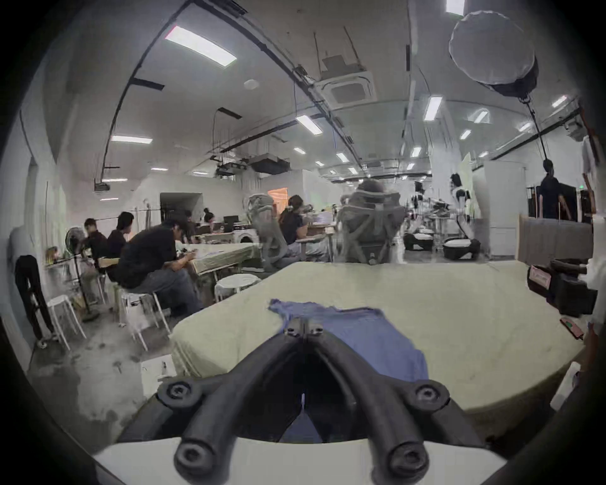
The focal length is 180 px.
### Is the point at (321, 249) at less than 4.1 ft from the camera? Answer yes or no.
no

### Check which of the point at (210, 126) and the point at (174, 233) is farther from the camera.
the point at (210, 126)

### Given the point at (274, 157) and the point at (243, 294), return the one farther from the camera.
the point at (274, 157)

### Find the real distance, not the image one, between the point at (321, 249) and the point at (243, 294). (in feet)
4.1 ft

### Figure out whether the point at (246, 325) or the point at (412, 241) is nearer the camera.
the point at (246, 325)

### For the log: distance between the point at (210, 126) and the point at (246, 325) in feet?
24.1 ft

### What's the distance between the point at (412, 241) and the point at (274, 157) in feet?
18.7 ft

